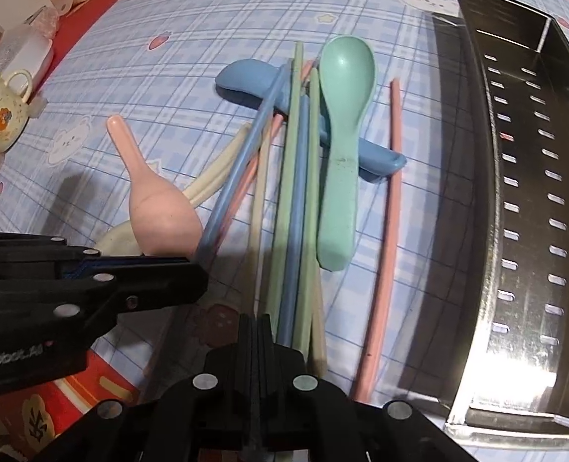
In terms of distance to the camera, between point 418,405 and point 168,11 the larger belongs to point 168,11.
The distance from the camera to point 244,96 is 196 millimetres.
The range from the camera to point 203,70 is 218 millimetres.
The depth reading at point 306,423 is 68 millimetres.
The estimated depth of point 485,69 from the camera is 118 millimetres.
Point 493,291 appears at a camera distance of 88 millimetres.
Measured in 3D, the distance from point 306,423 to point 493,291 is 76 millimetres.
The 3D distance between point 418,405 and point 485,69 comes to 168 millimetres.
